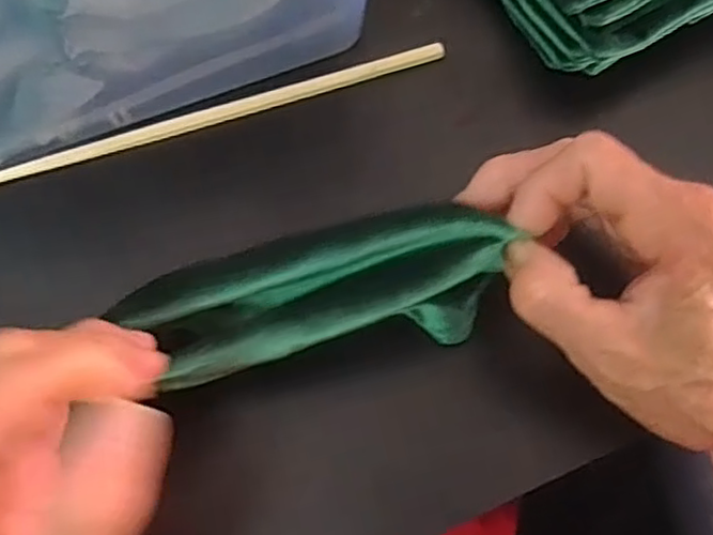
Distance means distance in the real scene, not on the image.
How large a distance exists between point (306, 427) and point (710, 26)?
285 millimetres

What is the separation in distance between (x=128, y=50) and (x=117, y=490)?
17.7 cm

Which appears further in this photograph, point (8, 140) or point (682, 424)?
point (8, 140)

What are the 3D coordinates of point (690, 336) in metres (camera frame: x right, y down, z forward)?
(0.106, 0.022, 0.222)

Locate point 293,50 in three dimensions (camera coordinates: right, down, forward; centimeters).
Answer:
(-3.0, -10.4, 33.7)

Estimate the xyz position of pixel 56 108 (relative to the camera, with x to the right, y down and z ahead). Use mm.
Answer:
(-128, -68, 305)

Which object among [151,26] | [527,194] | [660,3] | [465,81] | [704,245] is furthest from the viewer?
[465,81]

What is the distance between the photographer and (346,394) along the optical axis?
365 millimetres

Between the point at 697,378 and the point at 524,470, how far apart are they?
3.93 inches

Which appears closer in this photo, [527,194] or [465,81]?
[527,194]

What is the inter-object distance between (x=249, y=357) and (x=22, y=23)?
14.9cm

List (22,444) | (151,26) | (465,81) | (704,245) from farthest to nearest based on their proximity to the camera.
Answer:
1. (465,81)
2. (151,26)
3. (704,245)
4. (22,444)

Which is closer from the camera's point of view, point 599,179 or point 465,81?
point 599,179

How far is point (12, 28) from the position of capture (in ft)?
0.86

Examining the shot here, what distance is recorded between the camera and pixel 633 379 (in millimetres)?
227

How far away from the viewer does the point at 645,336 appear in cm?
22.6

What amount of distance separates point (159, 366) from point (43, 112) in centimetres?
13.6

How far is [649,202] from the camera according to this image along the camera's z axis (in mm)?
221

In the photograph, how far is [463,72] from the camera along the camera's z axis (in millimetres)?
342

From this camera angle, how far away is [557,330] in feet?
0.76

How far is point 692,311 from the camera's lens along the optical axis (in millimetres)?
220

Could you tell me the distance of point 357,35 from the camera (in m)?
0.34

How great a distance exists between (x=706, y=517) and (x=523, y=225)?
0.32m
